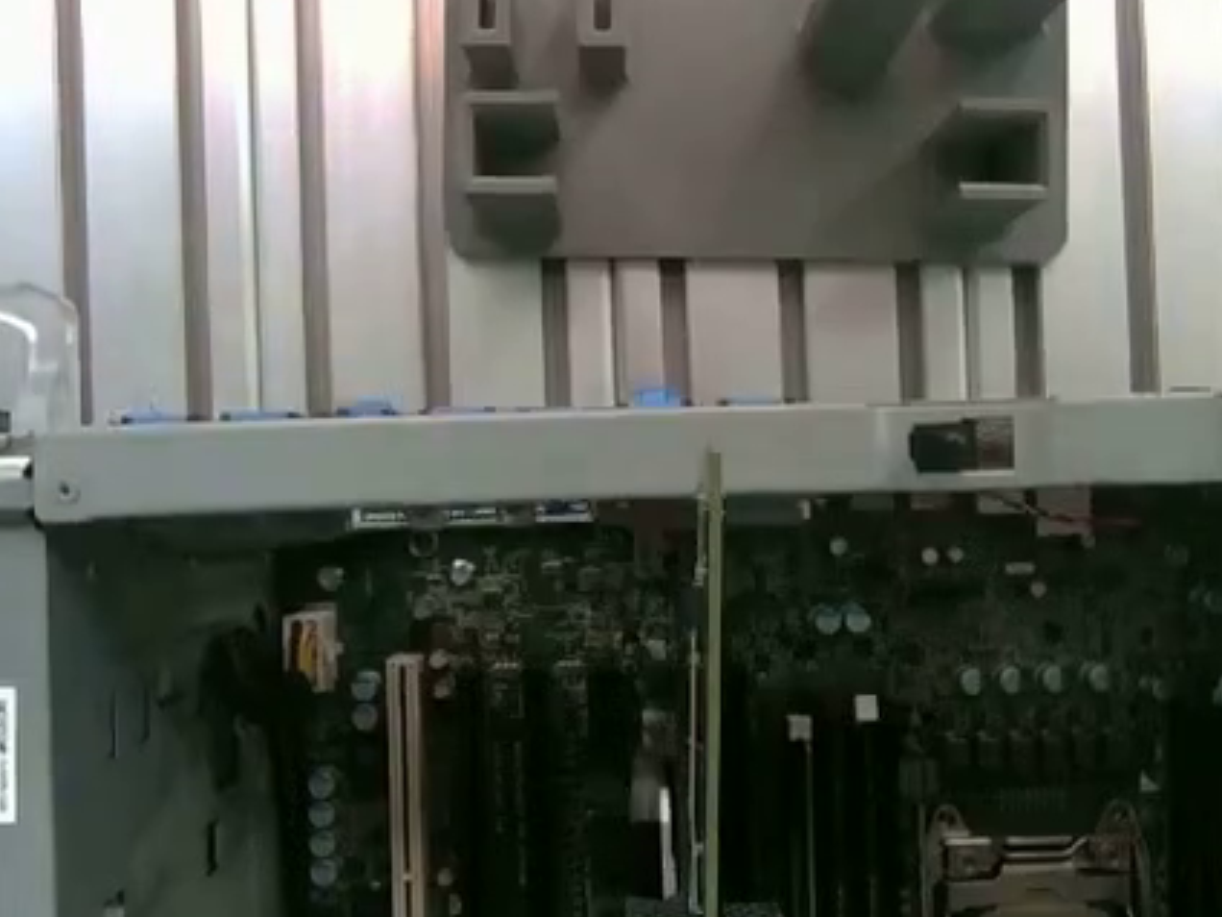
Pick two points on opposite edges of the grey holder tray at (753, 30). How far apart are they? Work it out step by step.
Actual span: about 20.4 cm
Edge pixels: (448, 34), (1064, 34)
Apparent span = 1064 - 448 = 616 px
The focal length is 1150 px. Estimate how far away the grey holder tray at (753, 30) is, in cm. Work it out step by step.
Depth = focal length * actual span / apparent span = 1150 * 20.4 / 616 = 38.1 cm
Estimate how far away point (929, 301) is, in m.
0.38
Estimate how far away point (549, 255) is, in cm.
37.8
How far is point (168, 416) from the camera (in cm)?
37.6
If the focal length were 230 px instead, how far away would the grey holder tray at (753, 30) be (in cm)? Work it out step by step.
Depth = focal length * actual span / apparent span = 230 * 20.4 / 616 = 7.6 cm
